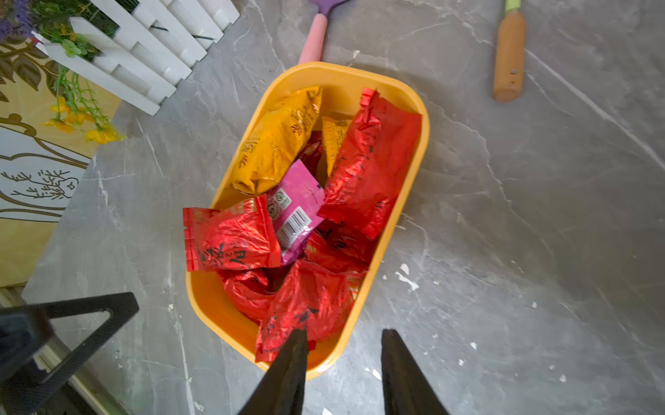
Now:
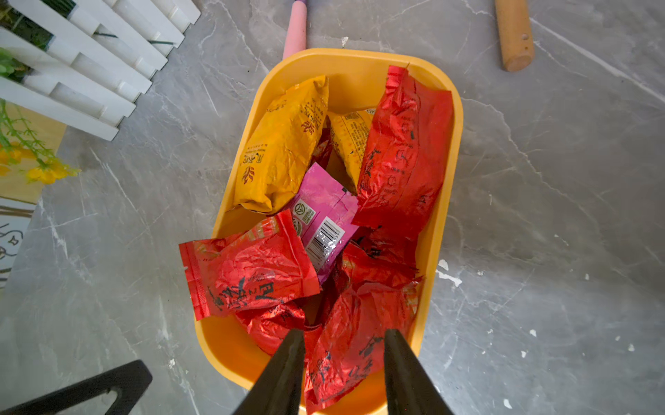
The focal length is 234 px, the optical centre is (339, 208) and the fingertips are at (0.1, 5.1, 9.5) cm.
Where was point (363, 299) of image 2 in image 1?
[303, 274]
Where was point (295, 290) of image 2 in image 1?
[261, 260]
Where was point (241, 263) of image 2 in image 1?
[223, 231]
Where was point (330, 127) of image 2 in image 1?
[321, 131]
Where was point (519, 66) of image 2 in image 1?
[507, 98]
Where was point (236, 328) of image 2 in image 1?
[218, 284]
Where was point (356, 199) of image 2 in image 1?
[324, 195]
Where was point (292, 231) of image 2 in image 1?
[267, 212]
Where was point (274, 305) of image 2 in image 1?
[244, 270]
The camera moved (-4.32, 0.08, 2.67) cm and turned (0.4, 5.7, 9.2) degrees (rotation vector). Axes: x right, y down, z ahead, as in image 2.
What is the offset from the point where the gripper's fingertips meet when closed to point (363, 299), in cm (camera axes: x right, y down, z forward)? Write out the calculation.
In image 1: (303, 274)
Lens distortion: small
Without the rotation = (303, 274) rotated by (-0.4, -5.7, -9.2) degrees = (290, 284)
Disparity in x = 290 − 363 = -73 px
Pixels from centre = 290 − 339 = -49 px
Depth = (focal length × move right − pixels from centre × move ahead) ÷ disparity = (234 × (-4.32) − (-49) × 2.67) ÷ (-73) = (-1010.88 − (-130.83)) ÷ (-73) = -880.05 ÷ (-73) = 12.1 cm
Right of the camera ≈ 1.3 cm
Down from the camera ≈ 4.3 cm
From the fingertips = (right, down, depth) − fingertips = (1.3, 4.3, 12.1) − (0.1, 5.1, 9.5) = (1.2, -0.8, 2.6) cm
Is that point where the fingertips would close? no
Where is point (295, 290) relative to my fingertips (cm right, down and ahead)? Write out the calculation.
In image 1: (261, 260)
Lens distortion: small
Without the rotation = (261, 260) rotated by (-0.4, -5.7, -9.2) degrees = (244, 278)
Disparity in x = 244 − 295 = -51 px
Pixels from centre = 244 − 339 = -95 px
Depth = (focal length × move right − pixels from centre × move ahead) ÷ disparity = (234 × (-4.32) − (-95) × 2.67) ÷ (-51) = (-1010.88 − (-253.65)) ÷ (-51) = -757.23 ÷ (-51) = 14.8 cm
Right of the camera ≈ -2.8 cm
Down from the camera ≈ 4.8 cm
From the fingertips = (right, down, depth) − fingertips = (-2.8, 4.8, 14.8) − (0.1, 5.1, 9.5) = (-2.9, -0.3, 5.3) cm
Is that point where the fingertips would close? no
